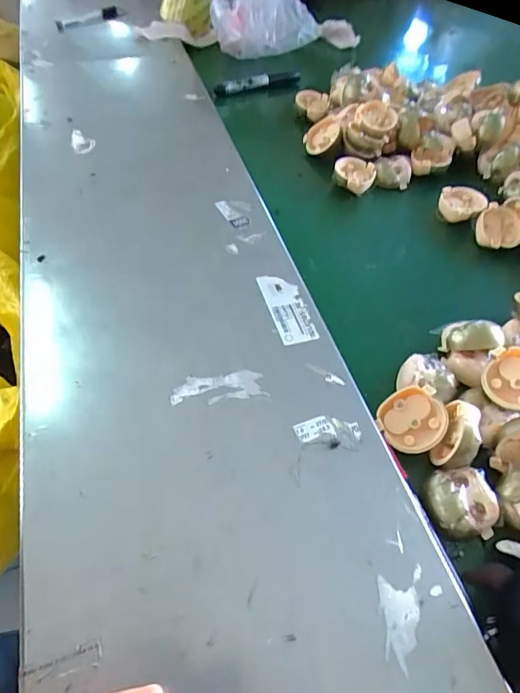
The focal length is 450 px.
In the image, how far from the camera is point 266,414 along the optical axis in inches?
12.76

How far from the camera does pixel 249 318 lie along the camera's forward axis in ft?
1.26

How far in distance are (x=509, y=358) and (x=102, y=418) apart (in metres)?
0.31

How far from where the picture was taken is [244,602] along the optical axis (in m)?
0.26

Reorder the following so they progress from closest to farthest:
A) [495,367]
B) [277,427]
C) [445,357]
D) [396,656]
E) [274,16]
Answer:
[396,656] → [277,427] → [495,367] → [445,357] → [274,16]

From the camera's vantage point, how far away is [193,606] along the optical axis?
0.832 ft

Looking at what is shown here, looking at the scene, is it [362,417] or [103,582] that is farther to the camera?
[362,417]

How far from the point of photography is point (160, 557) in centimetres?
26.8

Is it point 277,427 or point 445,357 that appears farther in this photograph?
point 445,357

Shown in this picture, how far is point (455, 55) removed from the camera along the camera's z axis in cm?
112.8

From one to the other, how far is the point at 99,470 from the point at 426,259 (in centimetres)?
38.5

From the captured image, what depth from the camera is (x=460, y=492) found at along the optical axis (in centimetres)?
30.7

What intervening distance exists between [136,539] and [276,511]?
0.287 feet

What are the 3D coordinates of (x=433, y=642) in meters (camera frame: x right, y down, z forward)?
(0.095, 0.163, 0.247)

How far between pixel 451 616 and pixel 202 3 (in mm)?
901

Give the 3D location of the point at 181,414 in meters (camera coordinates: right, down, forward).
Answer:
(-0.056, 0.049, 0.323)

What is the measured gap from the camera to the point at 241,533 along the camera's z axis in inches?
11.02

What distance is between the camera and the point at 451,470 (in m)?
0.32

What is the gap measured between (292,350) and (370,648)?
20.2 centimetres

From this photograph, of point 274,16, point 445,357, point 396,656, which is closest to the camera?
point 396,656

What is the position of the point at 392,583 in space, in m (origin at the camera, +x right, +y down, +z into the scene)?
(0.077, 0.139, 0.263)

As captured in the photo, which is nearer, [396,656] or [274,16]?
[396,656]

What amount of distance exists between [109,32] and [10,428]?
695mm
